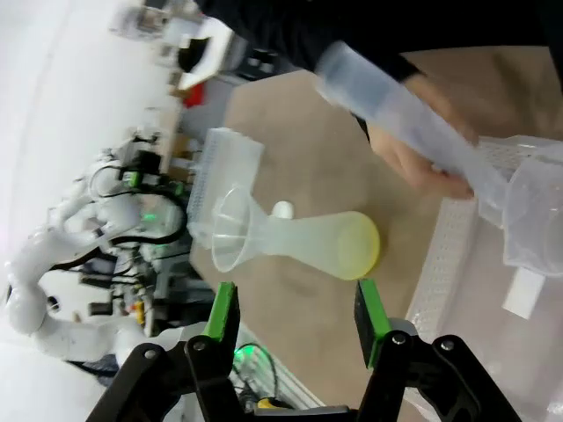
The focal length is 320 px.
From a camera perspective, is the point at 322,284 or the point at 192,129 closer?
the point at 322,284

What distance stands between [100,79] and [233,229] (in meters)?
3.991

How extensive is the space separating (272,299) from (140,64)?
155.94 inches

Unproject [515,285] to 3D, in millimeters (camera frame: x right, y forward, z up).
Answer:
(259, 284, -78)

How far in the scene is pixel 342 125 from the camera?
0.547 meters

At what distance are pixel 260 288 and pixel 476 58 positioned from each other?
0.590 m

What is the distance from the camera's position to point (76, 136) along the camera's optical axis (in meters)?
3.285

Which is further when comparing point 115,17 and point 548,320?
point 115,17

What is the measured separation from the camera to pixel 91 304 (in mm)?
3691

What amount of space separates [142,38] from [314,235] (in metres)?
4.047

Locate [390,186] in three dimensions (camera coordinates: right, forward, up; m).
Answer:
(0.157, 0.450, 0.043)

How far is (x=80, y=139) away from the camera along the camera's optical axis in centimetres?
332.0

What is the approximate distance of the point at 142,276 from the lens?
2.133m

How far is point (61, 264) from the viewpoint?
0.705m

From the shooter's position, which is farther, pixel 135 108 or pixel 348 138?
pixel 135 108

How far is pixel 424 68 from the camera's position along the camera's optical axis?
1.365ft

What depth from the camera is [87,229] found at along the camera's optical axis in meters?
0.745

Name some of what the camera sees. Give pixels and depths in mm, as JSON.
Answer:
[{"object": "solution", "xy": [361, 247], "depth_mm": 433}, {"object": "flask", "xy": [304, 242], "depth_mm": 392}]
